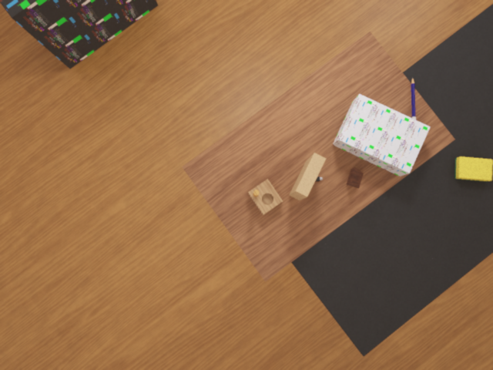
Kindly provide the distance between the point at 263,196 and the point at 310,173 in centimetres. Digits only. 18.2
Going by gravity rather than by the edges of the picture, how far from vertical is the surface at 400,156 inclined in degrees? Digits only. 90
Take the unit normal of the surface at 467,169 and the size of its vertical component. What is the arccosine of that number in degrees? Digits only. 0
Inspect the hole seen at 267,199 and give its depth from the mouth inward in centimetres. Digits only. 1.2
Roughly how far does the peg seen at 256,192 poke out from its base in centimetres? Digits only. 6.5
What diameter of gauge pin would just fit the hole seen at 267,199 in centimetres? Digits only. 3.2
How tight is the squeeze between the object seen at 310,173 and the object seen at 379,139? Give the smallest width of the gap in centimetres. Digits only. 8.0
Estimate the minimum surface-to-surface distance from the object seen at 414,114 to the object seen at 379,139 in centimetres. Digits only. 1.9
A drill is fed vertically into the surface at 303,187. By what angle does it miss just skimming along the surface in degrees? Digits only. 89
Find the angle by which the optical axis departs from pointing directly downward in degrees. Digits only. 5
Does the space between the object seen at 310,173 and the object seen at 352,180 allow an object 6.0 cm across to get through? yes
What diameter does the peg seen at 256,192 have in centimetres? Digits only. 1.5
